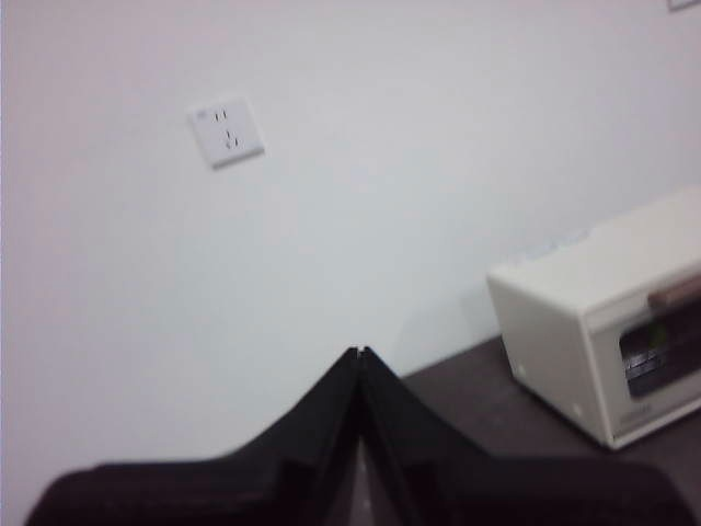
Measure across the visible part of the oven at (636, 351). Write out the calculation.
True size ≈ 24.9 cm
Endpoints: (587, 235), (667, 424)
Apparent size = sqrt((667 - 587)^2 + (424 - 235)^2) = 205 px
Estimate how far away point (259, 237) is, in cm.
81.5
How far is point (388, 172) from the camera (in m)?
0.84
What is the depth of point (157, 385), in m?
0.82
